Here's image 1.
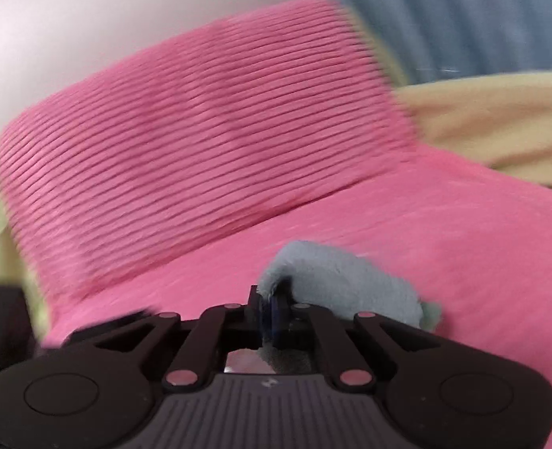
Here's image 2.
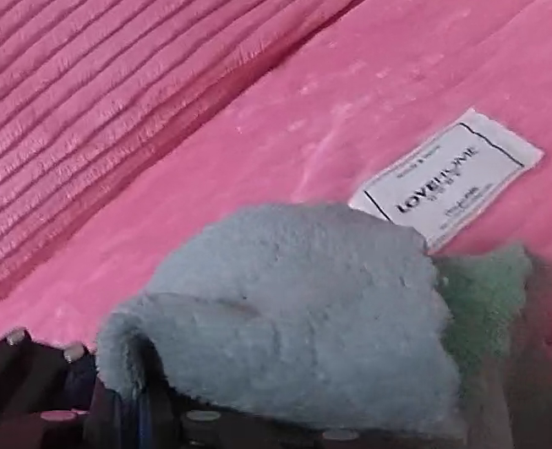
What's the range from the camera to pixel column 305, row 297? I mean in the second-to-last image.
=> Around 12.1 centimeters.
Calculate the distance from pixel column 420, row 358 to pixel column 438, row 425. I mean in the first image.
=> It's about 2.1 centimeters.
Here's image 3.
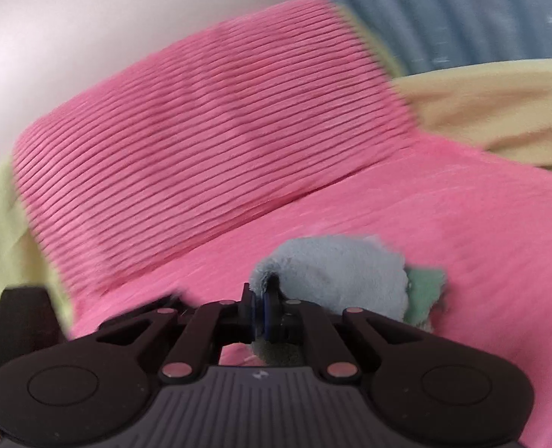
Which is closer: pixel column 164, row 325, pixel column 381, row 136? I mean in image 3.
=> That would be pixel column 164, row 325.
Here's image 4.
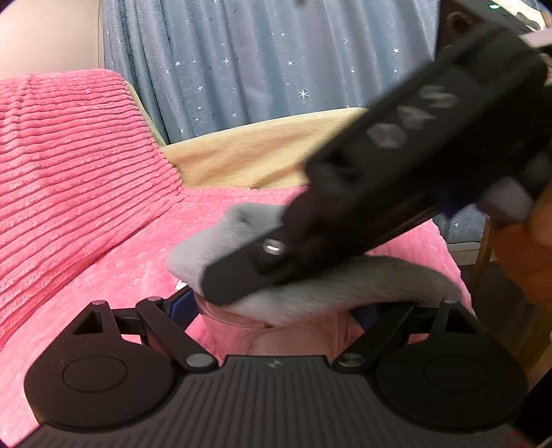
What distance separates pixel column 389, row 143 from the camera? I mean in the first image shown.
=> About 51.6 centimeters from the camera.
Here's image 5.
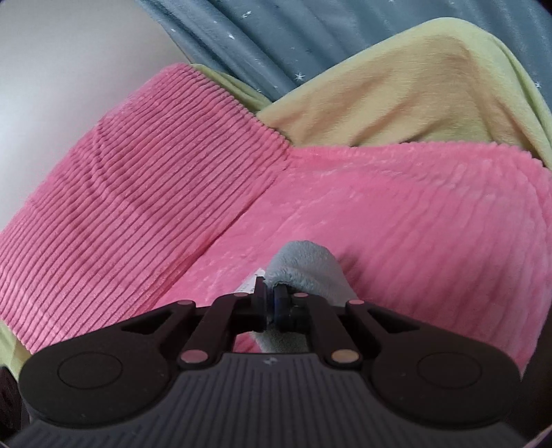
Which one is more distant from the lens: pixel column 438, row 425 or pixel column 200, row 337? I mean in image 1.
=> That's pixel column 200, row 337.
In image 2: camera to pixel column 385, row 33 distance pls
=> About 46.3 centimeters.
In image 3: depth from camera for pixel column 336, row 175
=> 57.7 centimeters, roughly.
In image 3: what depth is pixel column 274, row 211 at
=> It's 57.6 centimeters away.
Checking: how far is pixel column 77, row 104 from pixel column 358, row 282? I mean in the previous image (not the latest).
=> Roughly 64.2 centimeters in a straight line.
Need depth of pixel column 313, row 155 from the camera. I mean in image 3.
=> I'd estimate 57.8 centimeters.
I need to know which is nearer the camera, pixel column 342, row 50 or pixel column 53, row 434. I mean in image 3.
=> Pixel column 53, row 434 is closest.
